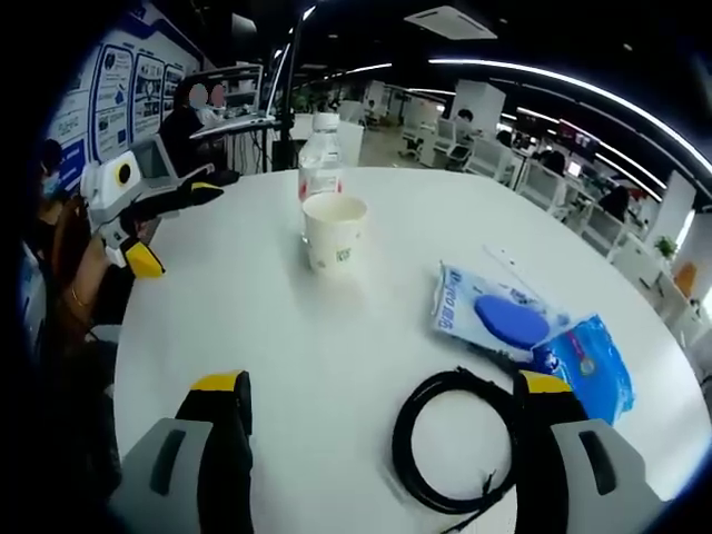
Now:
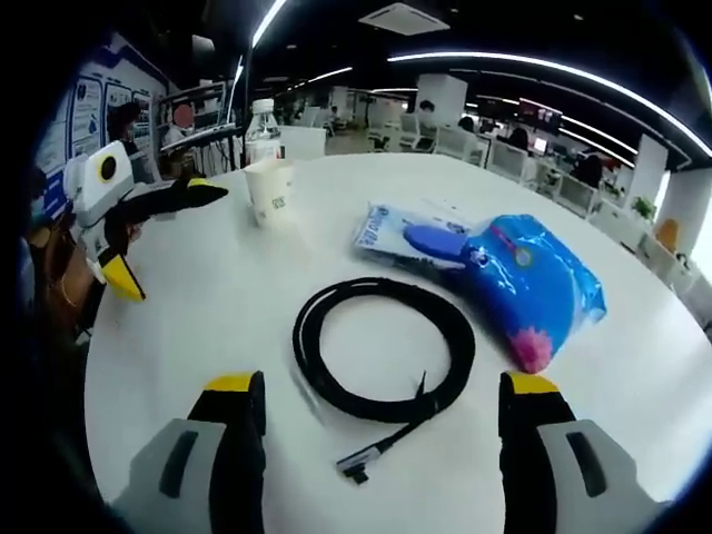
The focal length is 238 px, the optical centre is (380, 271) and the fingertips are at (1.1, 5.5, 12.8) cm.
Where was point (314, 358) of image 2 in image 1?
[404, 458]
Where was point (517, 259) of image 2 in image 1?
[581, 366]
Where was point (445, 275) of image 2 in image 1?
[514, 365]
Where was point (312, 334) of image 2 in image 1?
[404, 433]
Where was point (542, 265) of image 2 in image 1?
[601, 376]
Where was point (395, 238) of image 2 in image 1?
[469, 315]
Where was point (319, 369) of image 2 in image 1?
[409, 469]
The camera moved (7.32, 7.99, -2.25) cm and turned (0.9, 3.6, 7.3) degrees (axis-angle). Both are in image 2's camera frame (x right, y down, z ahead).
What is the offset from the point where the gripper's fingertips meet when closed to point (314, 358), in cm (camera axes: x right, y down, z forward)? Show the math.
Same point in image 1: (404, 458)
Lens distortion: too large to triangulate
Depth by eye ≈ 14.2 cm
Right of the camera ≈ -4.3 cm
Down from the camera ≈ 5.7 cm
Offset = (right, down, depth) − fingertips = (-4.3, 5.7, 14.2) − (1.1, 5.5, 12.8) = (-5.4, 0.2, 1.4) cm
Would closing now pinch that exact spot? no
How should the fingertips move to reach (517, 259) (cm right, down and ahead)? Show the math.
Same point in image 1: (581, 366)
Lens distortion: too large to triangulate
Depth by eye ≈ 18.2 cm
Right of the camera ≈ 12.0 cm
Down from the camera ≈ -1.0 cm
Offset = (right, down, depth) − fingertips = (12.0, -1.0, 18.2) − (1.1, 5.5, 12.8) = (10.9, -6.5, 5.4) cm
Would closing now pinch that exact spot? no
